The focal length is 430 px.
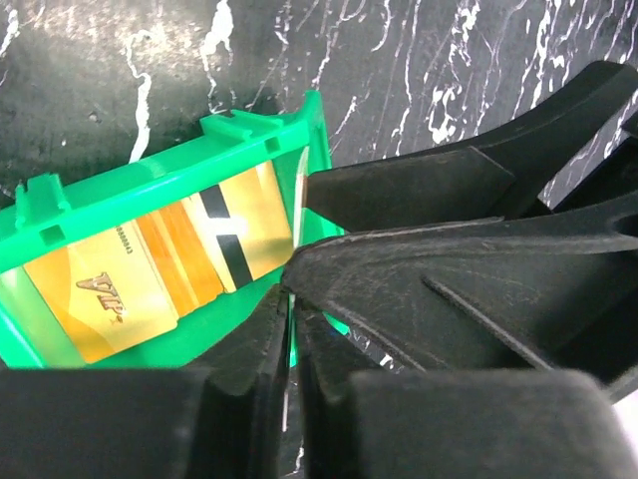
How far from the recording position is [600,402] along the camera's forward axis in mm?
34

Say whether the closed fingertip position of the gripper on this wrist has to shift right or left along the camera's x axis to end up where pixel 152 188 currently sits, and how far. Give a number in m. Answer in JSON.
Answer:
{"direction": "left", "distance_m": 0.051}

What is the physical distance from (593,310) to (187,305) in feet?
0.679

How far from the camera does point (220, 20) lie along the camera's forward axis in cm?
22.4

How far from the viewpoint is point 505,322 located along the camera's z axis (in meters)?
0.115

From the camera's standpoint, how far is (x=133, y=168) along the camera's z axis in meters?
0.206

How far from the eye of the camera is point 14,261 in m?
0.137

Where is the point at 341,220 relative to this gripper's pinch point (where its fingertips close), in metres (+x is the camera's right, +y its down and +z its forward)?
(0.019, -0.027, 0.022)

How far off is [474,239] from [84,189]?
0.170 meters

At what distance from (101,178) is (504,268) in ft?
0.602

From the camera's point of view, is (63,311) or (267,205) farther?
(267,205)

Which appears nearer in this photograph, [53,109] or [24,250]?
[24,250]

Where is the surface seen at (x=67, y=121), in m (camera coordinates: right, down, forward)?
(-0.121, -0.057, 0.200)

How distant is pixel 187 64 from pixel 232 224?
0.092 meters

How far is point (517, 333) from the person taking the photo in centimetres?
11.5

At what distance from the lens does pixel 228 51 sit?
0.760 ft

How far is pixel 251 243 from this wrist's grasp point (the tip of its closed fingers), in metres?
0.128

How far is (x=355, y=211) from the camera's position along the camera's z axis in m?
0.169

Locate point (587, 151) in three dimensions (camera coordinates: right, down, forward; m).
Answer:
(0.290, -0.095, 0.479)

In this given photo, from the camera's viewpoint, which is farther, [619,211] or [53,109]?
[53,109]

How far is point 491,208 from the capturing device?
169mm

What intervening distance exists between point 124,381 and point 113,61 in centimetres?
21.3

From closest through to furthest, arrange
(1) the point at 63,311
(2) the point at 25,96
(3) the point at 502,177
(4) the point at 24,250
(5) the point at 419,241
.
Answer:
(5) the point at 419,241
(4) the point at 24,250
(3) the point at 502,177
(2) the point at 25,96
(1) the point at 63,311

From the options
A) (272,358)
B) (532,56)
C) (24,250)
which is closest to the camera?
(272,358)

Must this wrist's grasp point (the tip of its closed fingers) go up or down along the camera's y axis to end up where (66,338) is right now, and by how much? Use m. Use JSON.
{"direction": "down", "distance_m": 0.033}

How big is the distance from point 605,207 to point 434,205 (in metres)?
0.069

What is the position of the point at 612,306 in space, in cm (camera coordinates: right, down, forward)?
(7.5, 1.7, 11.3)
